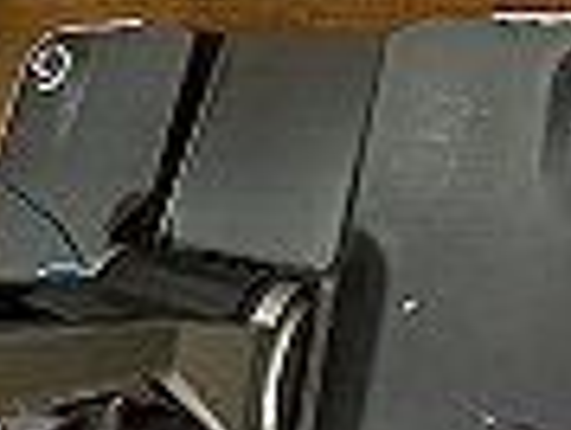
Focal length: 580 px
I'd like the distance from the camera to point x=125, y=80. Tell me briefly.
Seen from the camera, point x=125, y=80 lies at a depth of 58.4 centimetres.
I'd like the distance from the camera to point x=99, y=375. Tell me briefly.
Seen from the camera, point x=99, y=375 lies at a depth of 26.7 centimetres.
I'd like the distance from the camera to point x=279, y=189. Tell me briefly.
Seen from the camera, point x=279, y=189 lies at a depth of 53.2 centimetres.
